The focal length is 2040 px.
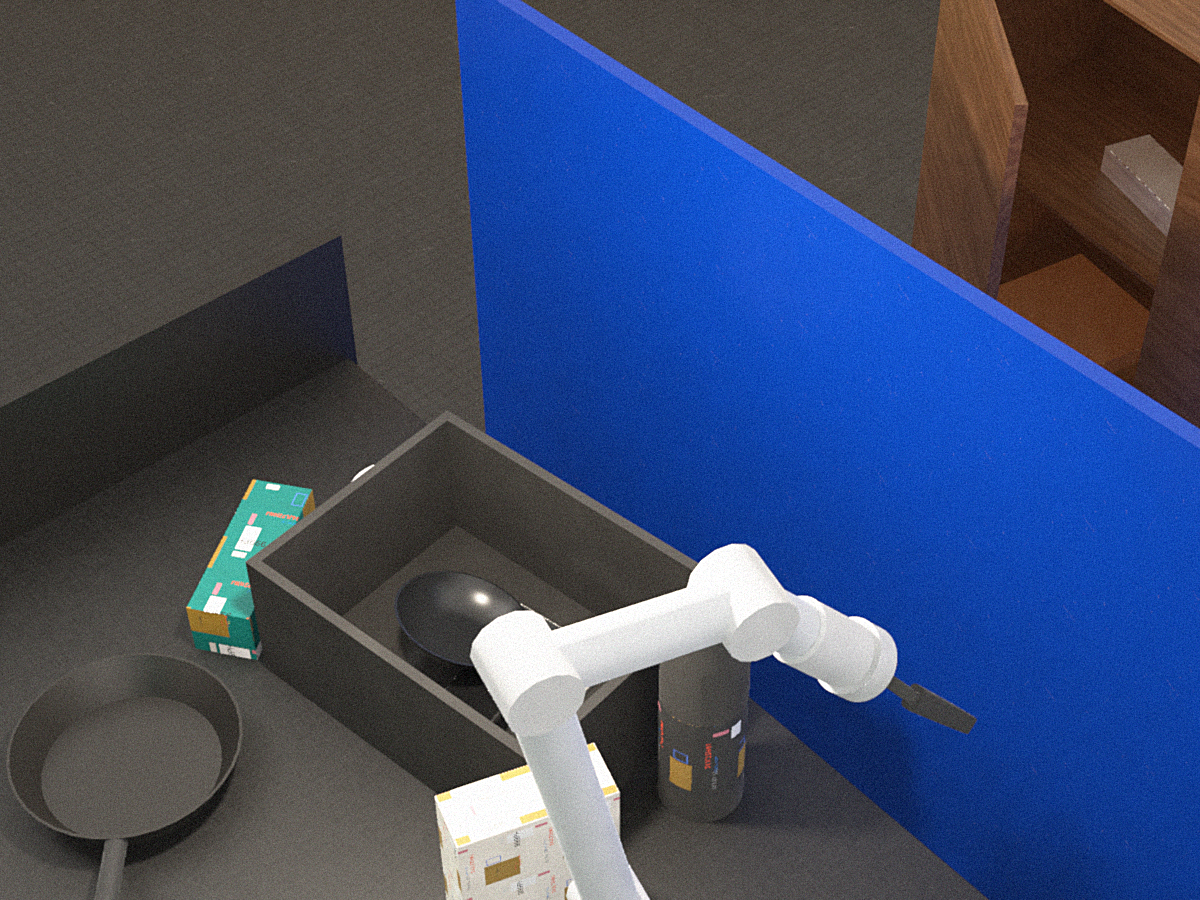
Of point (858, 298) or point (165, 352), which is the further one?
point (165, 352)

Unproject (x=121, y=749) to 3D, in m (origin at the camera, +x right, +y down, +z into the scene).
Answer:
(-0.502, 0.314, 2.137)

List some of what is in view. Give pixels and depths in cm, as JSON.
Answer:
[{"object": "box", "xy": [226, 574], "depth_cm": 222.6}, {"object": "bottle", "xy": [702, 733], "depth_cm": 196.6}]

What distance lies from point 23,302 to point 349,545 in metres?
1.89

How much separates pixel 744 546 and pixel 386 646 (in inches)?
29.25

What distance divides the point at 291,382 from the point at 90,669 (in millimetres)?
512

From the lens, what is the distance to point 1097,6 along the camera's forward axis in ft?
8.81

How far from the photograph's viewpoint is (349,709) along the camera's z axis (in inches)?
83.79

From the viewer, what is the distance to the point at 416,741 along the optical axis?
2059 mm

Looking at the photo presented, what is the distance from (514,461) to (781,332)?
1.053 ft

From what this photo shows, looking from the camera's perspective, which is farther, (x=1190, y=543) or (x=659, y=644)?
(x=1190, y=543)

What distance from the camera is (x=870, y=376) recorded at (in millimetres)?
2118

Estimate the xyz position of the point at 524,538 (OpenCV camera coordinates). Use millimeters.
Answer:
(-84, 99, 2279)

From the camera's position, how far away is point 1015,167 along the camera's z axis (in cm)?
219.3

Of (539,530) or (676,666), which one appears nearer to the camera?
(676,666)

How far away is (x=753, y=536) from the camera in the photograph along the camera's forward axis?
2.46m

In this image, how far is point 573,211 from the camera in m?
2.42

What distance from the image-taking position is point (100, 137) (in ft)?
13.95
